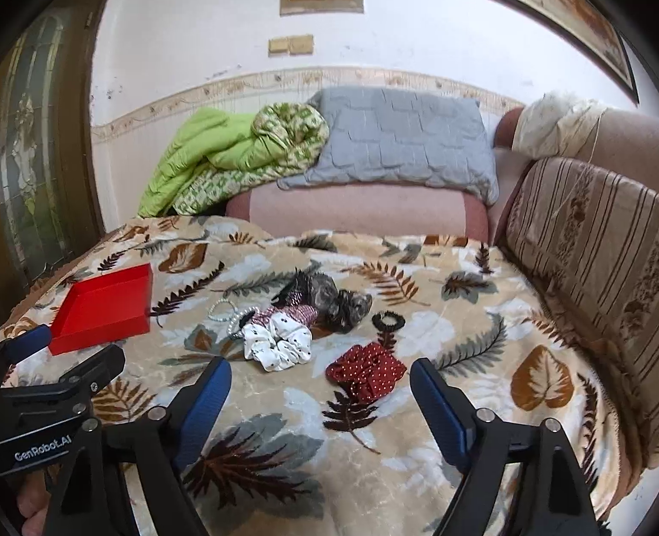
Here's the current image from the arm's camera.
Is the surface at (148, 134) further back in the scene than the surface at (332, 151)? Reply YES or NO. YES.
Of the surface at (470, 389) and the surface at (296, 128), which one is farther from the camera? The surface at (296, 128).
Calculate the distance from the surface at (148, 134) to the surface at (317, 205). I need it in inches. 35.9 in.
